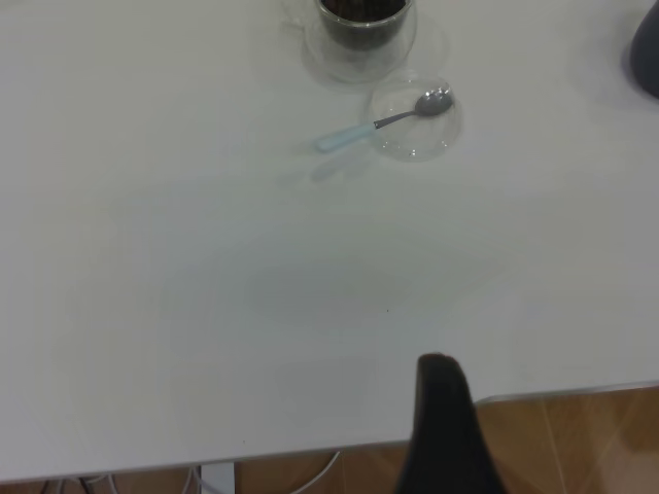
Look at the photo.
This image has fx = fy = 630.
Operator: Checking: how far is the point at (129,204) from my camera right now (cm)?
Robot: Roughly 53.1 cm.
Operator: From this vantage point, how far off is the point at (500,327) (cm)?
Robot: Roughly 48.5 cm.
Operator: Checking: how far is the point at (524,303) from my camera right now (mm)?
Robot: Roughly 493 mm.
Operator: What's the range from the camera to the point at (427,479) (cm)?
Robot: Roughly 8.4 cm.
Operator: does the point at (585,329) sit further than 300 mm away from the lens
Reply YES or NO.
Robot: YES.
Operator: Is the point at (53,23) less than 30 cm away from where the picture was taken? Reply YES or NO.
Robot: NO.
